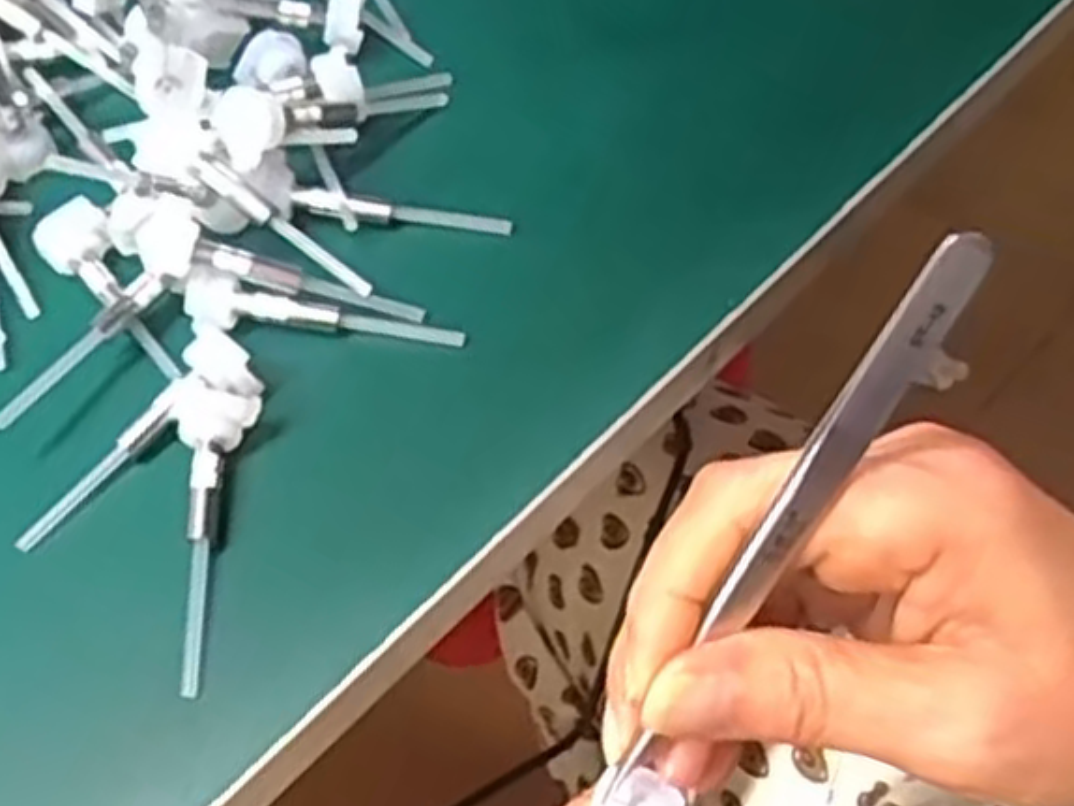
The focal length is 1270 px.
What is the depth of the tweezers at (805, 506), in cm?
23.6
